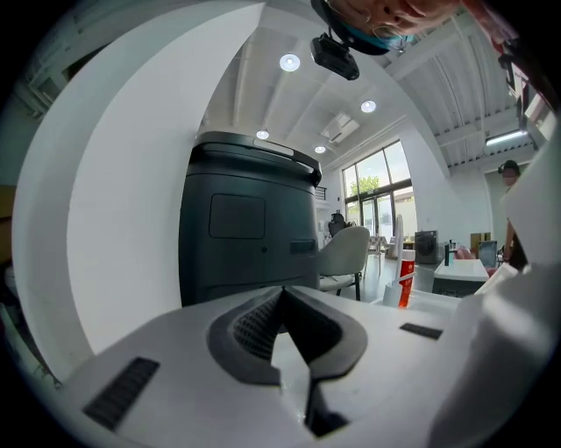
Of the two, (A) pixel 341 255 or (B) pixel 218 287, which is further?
(A) pixel 341 255

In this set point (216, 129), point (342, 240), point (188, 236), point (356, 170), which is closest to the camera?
point (188, 236)

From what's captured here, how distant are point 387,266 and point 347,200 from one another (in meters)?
3.64

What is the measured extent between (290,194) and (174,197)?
12.91 inches

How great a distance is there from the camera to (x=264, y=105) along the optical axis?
3.75 metres

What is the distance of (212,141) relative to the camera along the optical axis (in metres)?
0.28

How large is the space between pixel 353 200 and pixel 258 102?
17.825 feet

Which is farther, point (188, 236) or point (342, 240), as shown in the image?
point (342, 240)

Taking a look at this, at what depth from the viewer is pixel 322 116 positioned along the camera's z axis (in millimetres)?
3941

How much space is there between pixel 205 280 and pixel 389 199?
5.65m

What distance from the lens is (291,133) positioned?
4907 mm

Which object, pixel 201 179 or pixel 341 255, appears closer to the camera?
pixel 201 179

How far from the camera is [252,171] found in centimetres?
37.9

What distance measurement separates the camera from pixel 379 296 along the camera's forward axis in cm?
148.2

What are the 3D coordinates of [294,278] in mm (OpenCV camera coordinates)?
(46, 183, 412)

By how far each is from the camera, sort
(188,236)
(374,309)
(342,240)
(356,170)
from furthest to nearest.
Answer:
1. (356,170)
2. (342,240)
3. (188,236)
4. (374,309)

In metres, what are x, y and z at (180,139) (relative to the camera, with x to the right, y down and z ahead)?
(-0.189, -0.157, 0.188)

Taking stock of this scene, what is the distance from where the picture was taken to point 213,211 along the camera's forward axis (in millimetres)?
327

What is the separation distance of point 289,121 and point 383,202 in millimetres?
4737

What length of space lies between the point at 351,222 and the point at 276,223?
5.74 m

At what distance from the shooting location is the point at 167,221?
0.631 ft

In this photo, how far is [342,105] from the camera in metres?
3.30

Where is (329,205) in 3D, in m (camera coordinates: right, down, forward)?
(2.377, -0.874, 6.260)
